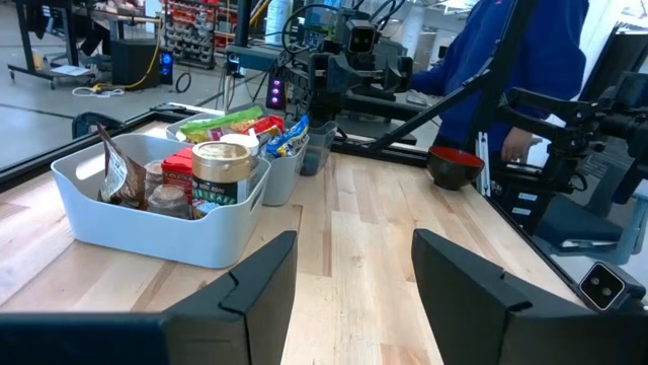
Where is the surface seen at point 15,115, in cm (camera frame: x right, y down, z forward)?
(-263.9, -59.8, 275.5)

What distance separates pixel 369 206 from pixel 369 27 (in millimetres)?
296

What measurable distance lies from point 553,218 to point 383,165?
116.0 centimetres

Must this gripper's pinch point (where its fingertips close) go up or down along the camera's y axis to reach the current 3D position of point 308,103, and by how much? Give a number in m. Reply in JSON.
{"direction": "up", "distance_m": 0.156}

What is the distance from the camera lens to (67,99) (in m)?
3.308

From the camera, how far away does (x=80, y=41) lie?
3880mm

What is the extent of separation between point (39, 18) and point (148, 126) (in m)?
4.256

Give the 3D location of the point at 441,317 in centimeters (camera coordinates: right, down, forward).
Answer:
(3.0, 3.4, 8.5)

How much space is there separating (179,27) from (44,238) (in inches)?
204.30

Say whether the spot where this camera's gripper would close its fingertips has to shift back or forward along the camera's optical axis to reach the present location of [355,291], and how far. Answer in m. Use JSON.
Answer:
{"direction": "forward", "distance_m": 0.240}

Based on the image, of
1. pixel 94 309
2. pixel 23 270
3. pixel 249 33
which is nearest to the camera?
pixel 94 309

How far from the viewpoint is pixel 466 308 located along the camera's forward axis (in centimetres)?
7.3

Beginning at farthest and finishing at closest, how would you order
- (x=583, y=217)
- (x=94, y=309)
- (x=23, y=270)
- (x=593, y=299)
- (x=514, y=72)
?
(x=583, y=217) → (x=514, y=72) → (x=593, y=299) → (x=23, y=270) → (x=94, y=309)

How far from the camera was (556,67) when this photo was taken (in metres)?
0.750

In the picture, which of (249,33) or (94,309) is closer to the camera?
(94,309)

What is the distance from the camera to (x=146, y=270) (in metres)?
0.320

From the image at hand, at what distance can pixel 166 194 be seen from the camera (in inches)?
13.31

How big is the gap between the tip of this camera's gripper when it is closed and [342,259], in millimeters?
295

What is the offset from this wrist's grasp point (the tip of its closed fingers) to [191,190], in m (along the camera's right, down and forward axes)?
(-0.148, -0.015, 0.224)

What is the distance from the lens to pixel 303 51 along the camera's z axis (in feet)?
1.857

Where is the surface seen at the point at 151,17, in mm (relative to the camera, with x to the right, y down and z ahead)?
(-2317, -2214, 4286)

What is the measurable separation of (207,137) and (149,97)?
4.104 metres

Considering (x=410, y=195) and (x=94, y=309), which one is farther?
(x=410, y=195)

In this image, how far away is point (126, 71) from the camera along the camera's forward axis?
387.8 centimetres

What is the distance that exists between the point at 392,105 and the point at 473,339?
1167mm

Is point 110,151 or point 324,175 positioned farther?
point 324,175

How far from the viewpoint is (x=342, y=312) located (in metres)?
0.318
